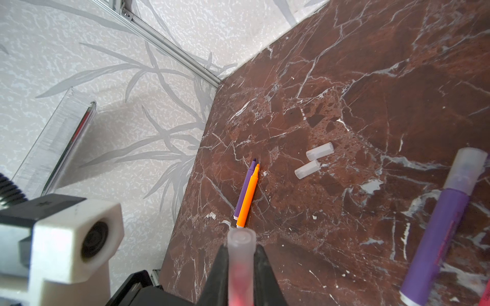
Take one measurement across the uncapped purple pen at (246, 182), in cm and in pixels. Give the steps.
Actual size ≈ 12.3 cm
Edges: (234, 218), (255, 158)
Size in pixels = √((255 − 234)² + (218 − 158)²) = 64 px
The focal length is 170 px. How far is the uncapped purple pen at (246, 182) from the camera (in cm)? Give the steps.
Depth = focal length × actual size ÷ size in pixels = 170 × 12.3 ÷ 64 = 32.7 cm
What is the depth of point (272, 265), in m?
0.26
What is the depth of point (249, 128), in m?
0.43
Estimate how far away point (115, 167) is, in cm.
55.4
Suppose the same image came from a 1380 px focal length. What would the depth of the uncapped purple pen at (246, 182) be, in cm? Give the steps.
Depth = focal length × actual size ÷ size in pixels = 1380 × 12.3 ÷ 64 = 265.2 cm
